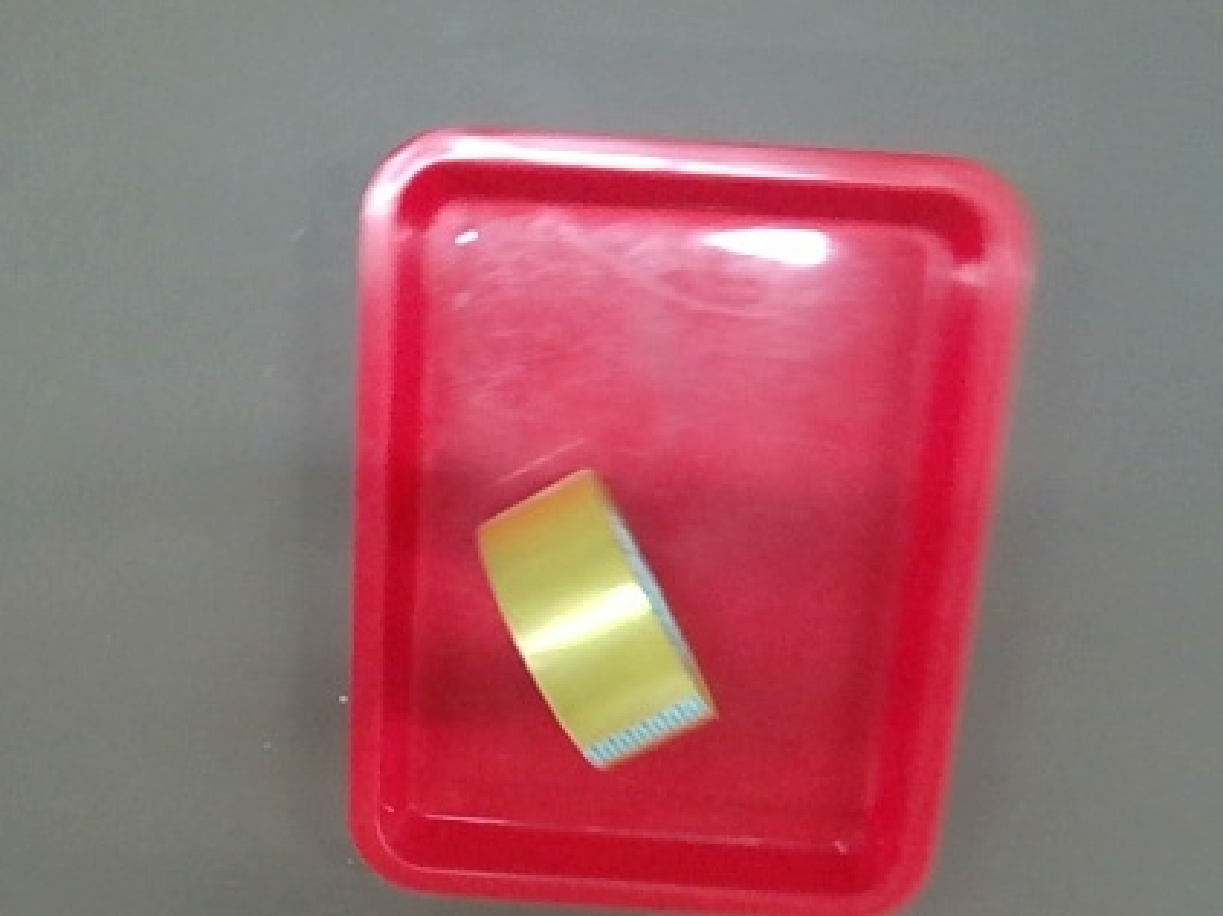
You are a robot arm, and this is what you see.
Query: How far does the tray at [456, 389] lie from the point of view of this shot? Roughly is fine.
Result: It's about 19 inches away.
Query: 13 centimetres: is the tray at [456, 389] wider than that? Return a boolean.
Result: true
